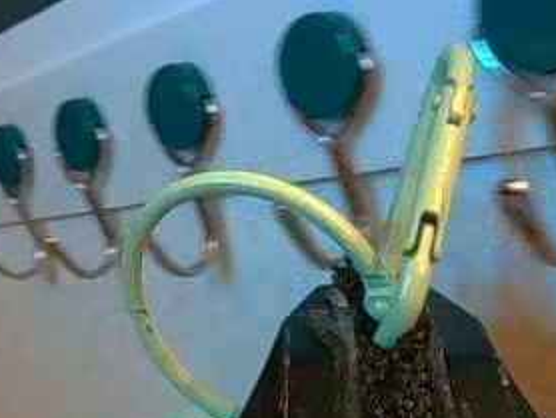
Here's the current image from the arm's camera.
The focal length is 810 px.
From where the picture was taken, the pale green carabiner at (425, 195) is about 0.086m away.
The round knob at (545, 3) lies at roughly 0.106m from the camera.
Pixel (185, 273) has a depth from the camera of 0.187m.
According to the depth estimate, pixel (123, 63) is 0.187m from the camera.
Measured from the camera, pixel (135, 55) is 0.183m away.
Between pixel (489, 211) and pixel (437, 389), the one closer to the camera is pixel (437, 389).
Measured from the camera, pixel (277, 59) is 0.143m away.
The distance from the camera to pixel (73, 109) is 0.200m.
